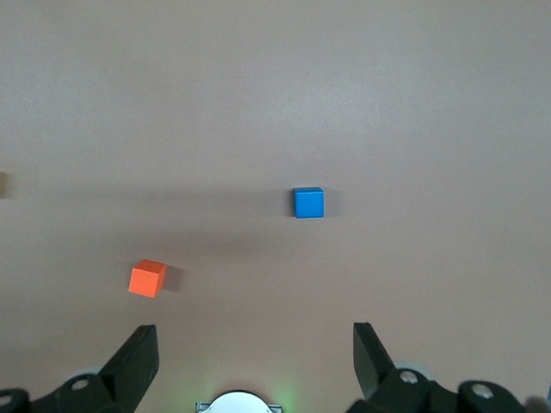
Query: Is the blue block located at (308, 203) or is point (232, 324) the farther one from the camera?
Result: point (232, 324)
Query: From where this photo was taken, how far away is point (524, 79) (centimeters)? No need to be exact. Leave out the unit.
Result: 60
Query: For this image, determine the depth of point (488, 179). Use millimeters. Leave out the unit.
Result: 633
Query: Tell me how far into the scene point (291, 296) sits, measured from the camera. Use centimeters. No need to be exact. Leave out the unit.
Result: 68
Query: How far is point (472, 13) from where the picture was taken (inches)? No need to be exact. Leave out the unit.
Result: 23
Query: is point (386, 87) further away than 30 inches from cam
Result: no
